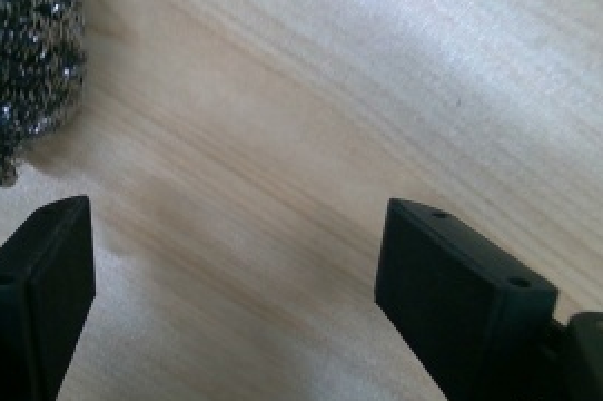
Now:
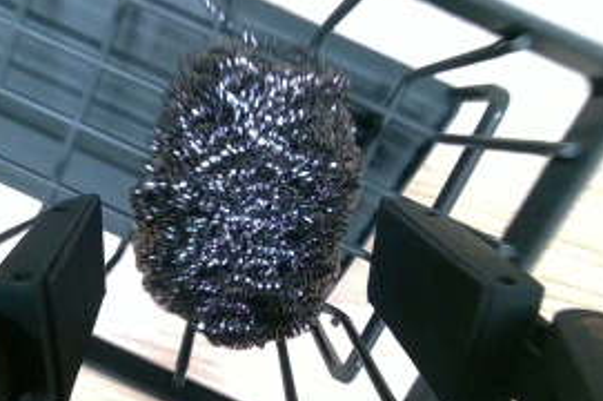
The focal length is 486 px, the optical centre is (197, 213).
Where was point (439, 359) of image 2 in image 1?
on the gripper
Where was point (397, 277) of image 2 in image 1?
on the gripper
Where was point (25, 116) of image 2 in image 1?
out of view
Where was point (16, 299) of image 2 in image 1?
on the gripper
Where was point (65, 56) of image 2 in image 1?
out of view
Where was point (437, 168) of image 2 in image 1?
out of view
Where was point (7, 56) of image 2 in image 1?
out of view
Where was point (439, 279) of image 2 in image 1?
on the gripper
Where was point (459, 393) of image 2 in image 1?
on the gripper
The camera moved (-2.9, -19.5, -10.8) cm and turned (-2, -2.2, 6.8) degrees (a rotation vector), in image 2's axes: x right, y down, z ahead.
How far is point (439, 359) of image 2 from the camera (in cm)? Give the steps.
Match in image 1: it moves with the camera, so can't triangulate
Estimated depth ≈ 7.5 cm
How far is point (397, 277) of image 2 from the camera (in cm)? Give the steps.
Match in image 1: it moves with the camera, so can't triangulate
Estimated depth ≈ 8.8 cm
